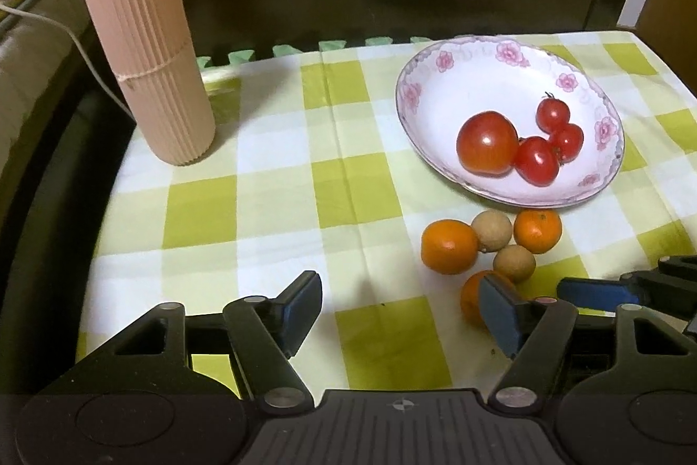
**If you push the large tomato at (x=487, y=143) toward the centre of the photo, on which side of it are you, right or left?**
Right.

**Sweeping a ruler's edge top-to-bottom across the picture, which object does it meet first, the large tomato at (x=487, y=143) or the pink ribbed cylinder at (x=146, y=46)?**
The pink ribbed cylinder.

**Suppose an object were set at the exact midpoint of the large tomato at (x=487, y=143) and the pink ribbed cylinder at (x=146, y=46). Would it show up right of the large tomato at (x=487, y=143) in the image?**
No.

